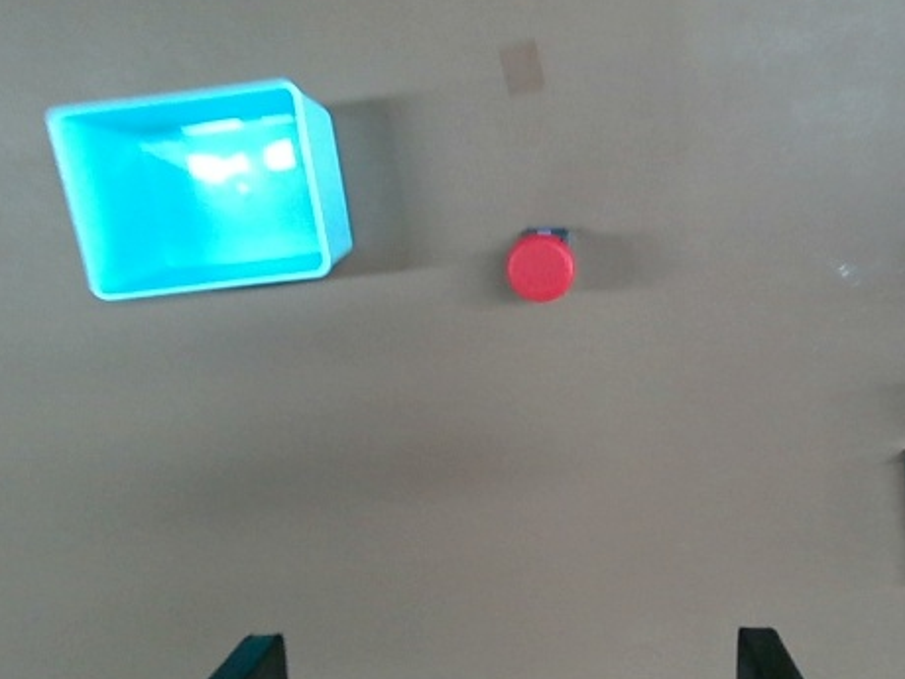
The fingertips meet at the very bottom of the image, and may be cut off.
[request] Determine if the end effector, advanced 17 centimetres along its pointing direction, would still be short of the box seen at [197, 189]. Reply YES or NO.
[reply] YES.
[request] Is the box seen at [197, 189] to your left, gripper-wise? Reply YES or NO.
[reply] YES.
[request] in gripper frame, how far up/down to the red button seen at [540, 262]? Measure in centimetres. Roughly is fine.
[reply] up by 9
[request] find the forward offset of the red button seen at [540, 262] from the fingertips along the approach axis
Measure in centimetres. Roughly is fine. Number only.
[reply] 28
